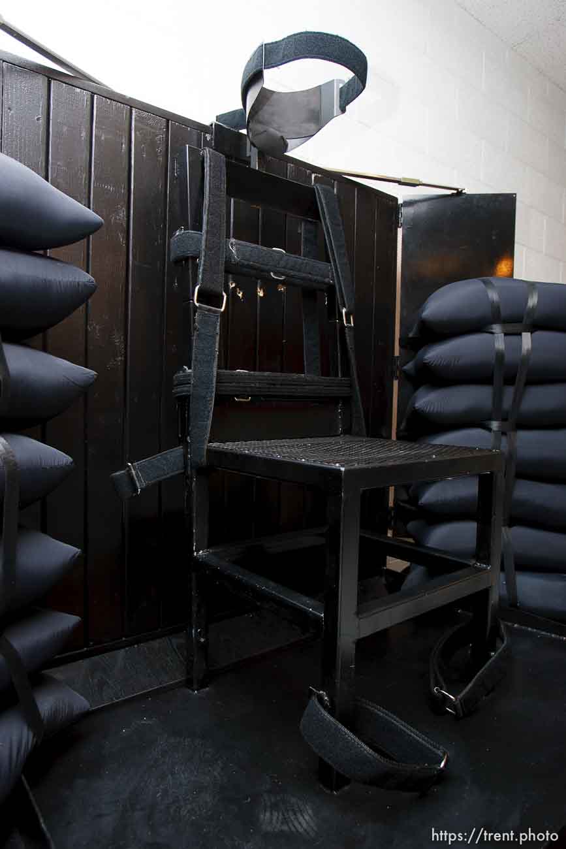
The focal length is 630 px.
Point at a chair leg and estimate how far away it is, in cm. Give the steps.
Location: (341, 614)
Opposite edges: (333, 789), (344, 489)
Span in pixels = sqrt((344 - 333)^2 + (789 - 489)^2) = 300 px
Physical span: about 44.1 cm
Distance from the camera = focal length * physical span / span in pixels = 630 * 44.1 / 300 = 92.6 cm
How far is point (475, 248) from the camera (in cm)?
202.0
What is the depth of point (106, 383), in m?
1.282
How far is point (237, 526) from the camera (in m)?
1.506
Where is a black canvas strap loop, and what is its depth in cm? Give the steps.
Location: (207, 305)
Opposite edges: (200, 466), (217, 153)
Span in pixels = sqrt((217 - 200)^2 + (466 - 153)^2) = 313 px
Physical span: about 57.8 cm
Distance from the camera = focal length * physical span / span in pixels = 630 * 57.8 / 313 = 116.3 cm
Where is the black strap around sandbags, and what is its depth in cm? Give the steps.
Location: (514, 410)
Opposite edges: (493, 283), (511, 603)
Span in pixels = sqrt((511 - 493)^2 + (603 - 283)^2) = 321 px
Physical span: about 79.3 cm
Distance from the camera = focal length * physical span / span in pixels = 630 * 79.3 / 321 = 155.6 cm
